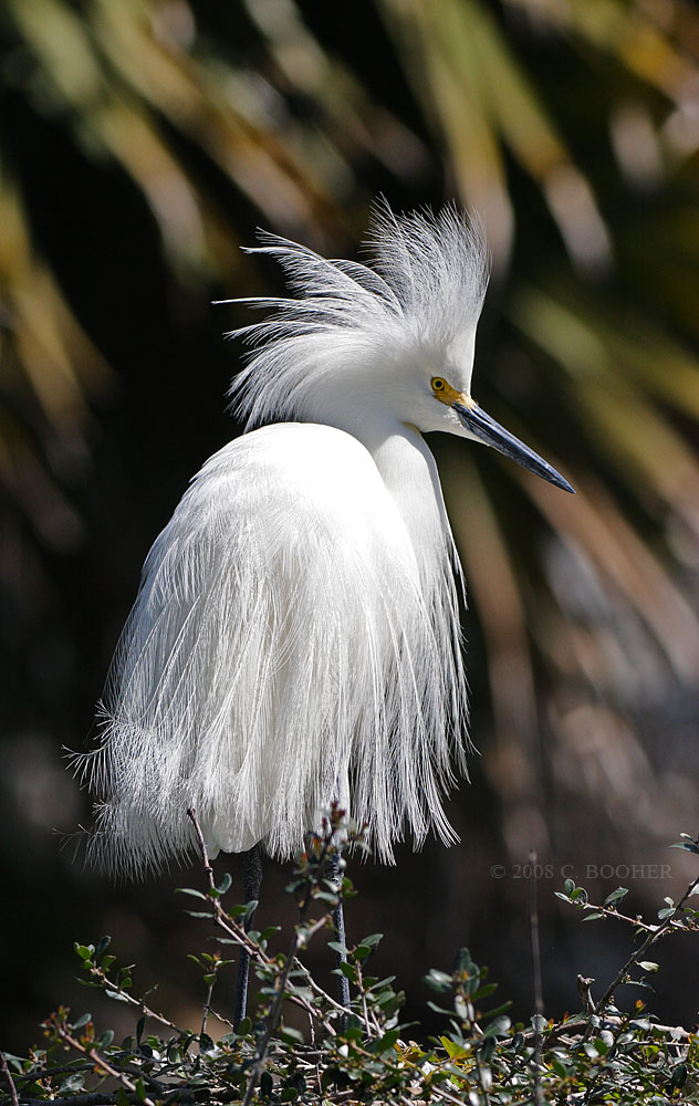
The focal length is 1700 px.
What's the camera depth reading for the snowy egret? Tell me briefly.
The snowy egret sits 89 cm from the camera.
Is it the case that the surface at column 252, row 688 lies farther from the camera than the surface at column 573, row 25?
no
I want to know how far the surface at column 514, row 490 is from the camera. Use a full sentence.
From the viewpoint of this photo, the surface at column 514, row 490 is 113 cm away.
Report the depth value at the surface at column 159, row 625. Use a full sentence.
The z-distance from the camera to the surface at column 159, row 625 is 91 cm.
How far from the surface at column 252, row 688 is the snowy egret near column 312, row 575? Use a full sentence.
A straight line from the snowy egret near column 312, row 575 to the surface at column 252, row 688 would be 7 cm long.
